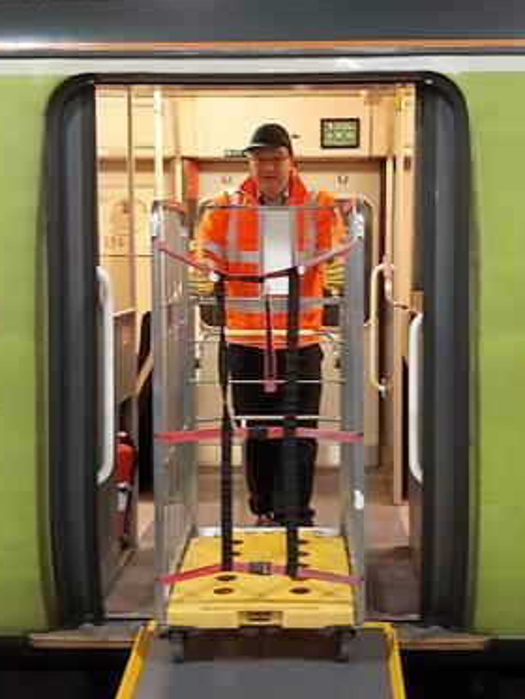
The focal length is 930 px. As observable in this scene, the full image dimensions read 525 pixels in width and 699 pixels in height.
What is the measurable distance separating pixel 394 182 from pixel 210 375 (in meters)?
1.64

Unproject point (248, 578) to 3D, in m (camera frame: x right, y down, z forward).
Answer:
(-0.04, 0.76, 3.09)

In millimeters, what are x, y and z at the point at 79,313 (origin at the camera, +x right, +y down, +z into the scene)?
(-634, -125, 3254)

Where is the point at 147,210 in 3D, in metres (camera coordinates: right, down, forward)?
(-0.72, -0.87, 5.83)

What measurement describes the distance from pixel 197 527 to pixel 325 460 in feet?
7.95

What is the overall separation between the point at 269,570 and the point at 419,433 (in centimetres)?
75

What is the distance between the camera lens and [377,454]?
6.01m

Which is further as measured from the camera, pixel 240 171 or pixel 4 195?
pixel 240 171

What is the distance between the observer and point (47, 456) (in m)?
3.24

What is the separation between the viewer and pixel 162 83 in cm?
318

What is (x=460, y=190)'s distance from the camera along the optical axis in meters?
3.15

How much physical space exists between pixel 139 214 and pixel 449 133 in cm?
300

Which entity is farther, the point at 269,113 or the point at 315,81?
the point at 269,113

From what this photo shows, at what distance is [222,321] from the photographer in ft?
9.84

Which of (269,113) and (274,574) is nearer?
(274,574)

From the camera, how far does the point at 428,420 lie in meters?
3.24

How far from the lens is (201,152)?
19.4 ft

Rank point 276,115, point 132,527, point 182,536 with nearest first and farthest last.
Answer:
point 182,536 < point 132,527 < point 276,115

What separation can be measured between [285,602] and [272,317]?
1129mm

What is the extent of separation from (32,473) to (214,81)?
148 cm

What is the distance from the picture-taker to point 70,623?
3354 millimetres

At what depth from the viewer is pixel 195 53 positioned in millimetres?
3155

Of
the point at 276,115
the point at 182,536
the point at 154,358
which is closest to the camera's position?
the point at 154,358
